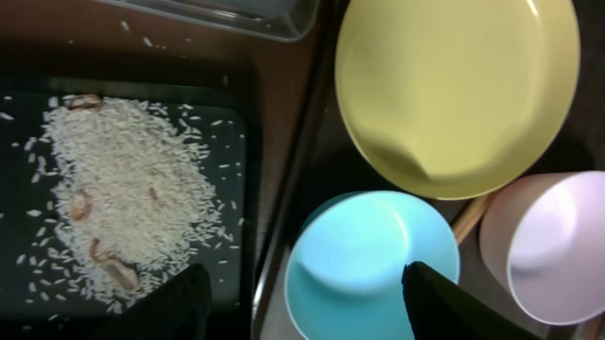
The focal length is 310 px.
What vertical offset, in the gripper frame, lies between the yellow plate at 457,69 and the gripper's approach axis? Answer: Up 4.0 cm
How far must you still advance to be level with the yellow plate? Answer: 16.9 cm
Is the light blue bowl at 376,230 on the gripper's right or left side? Answer: Right
Determine if the white-pink bowl at 543,226 is positioned left of the end effector. Answer yes or no. Answer: No
What lateral offset do the fingertips have to make up to be aligned with the yellow plate? Answer: Right 11.5 cm
From the tips of the fingers, how far forward along the approach axis is the white-pink bowl at 543,226? Answer: 14.9 cm
What forward distance along the gripper's pointing direction separates the fingertips from the light blue bowl at 376,230? Answer: 12.5 cm
